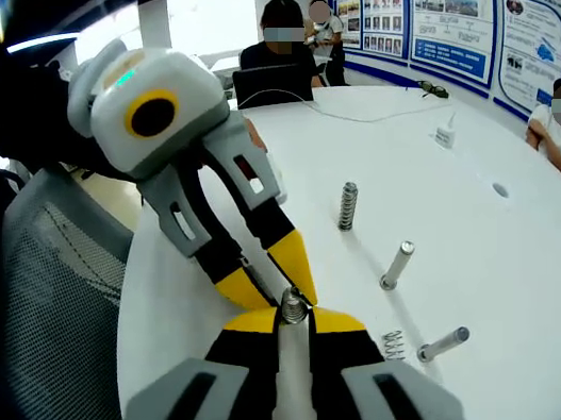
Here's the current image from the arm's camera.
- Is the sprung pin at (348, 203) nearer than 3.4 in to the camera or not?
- no
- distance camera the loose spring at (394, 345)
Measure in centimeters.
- It's 14 cm away.
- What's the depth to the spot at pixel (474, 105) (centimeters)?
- About 136 cm.
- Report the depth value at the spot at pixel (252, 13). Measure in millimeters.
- Close to 2963 mm.
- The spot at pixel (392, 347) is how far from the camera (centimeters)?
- The spot at pixel (392, 347) sits about 14 cm away.
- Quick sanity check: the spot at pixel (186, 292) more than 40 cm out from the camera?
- no
